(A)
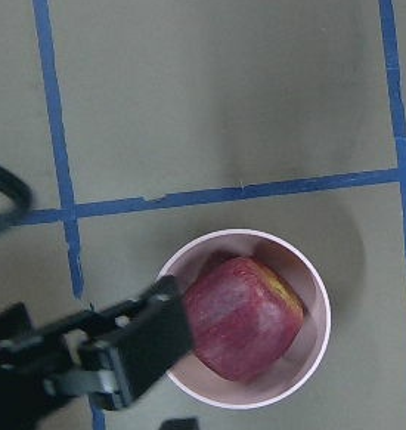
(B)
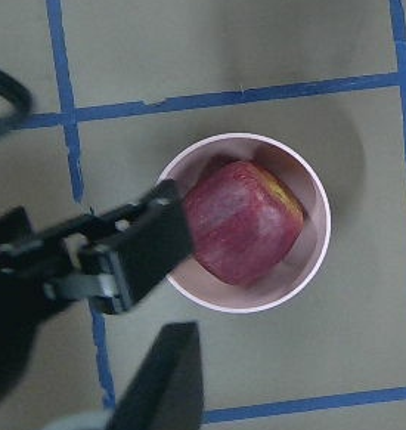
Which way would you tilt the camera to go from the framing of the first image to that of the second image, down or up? down
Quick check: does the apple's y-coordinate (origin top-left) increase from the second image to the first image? yes
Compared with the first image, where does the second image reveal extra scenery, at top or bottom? bottom
